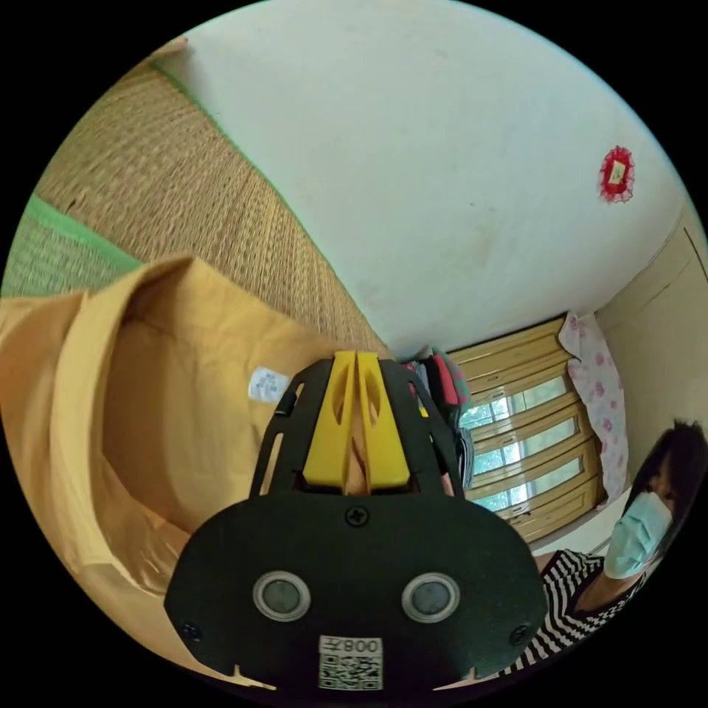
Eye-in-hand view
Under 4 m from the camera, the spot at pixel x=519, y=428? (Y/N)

Y

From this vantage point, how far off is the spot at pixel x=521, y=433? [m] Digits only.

1.56

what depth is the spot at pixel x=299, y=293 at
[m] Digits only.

0.42

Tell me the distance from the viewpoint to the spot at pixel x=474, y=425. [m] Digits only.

1.77

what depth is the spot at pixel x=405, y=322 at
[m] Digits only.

1.25

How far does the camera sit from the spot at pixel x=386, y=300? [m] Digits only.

0.99

